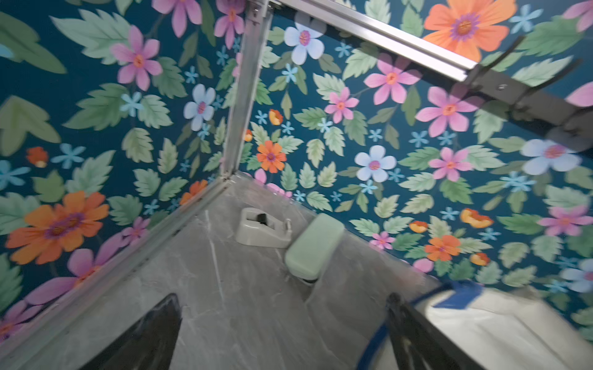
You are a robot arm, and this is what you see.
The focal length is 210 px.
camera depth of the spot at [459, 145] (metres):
0.421
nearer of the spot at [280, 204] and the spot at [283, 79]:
spot at [283, 79]
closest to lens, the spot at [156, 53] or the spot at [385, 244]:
spot at [156, 53]
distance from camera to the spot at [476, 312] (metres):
0.213
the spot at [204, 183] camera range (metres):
0.526
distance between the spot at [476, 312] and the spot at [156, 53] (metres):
0.485
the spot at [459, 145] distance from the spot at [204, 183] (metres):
0.577
